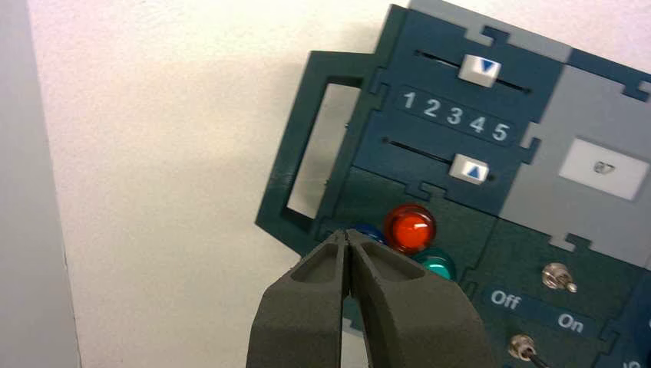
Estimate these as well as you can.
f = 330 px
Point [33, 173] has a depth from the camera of 30.0 cm.
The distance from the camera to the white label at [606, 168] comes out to 20.1 cm.
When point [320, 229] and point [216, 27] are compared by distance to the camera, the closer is point [320, 229].
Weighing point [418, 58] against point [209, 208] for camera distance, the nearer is point [418, 58].
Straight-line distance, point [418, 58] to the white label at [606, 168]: 13.3 cm.
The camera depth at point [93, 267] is 33.0 cm.
